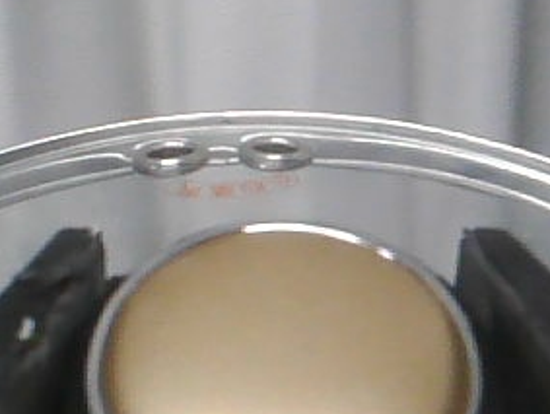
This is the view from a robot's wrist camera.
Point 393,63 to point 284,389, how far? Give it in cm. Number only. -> 48.3
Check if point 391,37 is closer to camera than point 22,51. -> no
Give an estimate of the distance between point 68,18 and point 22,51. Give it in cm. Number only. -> 3.1
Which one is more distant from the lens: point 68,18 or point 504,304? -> point 68,18
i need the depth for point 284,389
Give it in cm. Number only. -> 9.0
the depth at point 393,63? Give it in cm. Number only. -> 55.8
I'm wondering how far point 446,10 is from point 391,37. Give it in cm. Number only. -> 4.7
